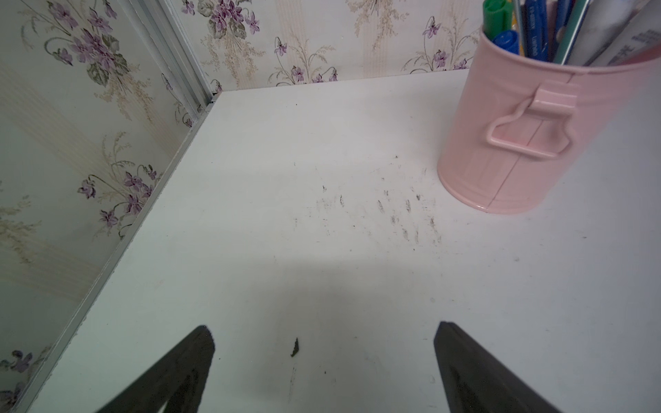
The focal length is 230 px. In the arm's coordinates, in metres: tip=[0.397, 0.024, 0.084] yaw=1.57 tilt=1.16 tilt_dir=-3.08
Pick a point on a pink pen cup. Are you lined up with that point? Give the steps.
Pink pen cup: pixel (518, 143)
Where the gripper would land if it went straight down: (341, 362)
Error right in the picture ≈ 0.123 m
Error up in the picture ≈ 0.100 m
Picture right, in the arm's axes = (cos(yaw), sin(yaw)) = (cos(1.57), sin(1.57)) = (0.001, 1.000)
Picture up, in the arm's axes = (-sin(yaw), cos(yaw)) = (-1.000, 0.001)
Move = error right * picture right + error up * picture up = 0.123 * (0.001, 1.000) + 0.100 * (-1.000, 0.001) = (-0.100, 0.123) m
Goal = tip + move = (0.397, 0.024) + (-0.100, 0.123) = (0.297, 0.147) m
Distance to move = sqrt((-0.100)^2 + 0.123^2) = 0.159 m
Lined up (within 0.02 m)? 0.159 >= 0.02, so no
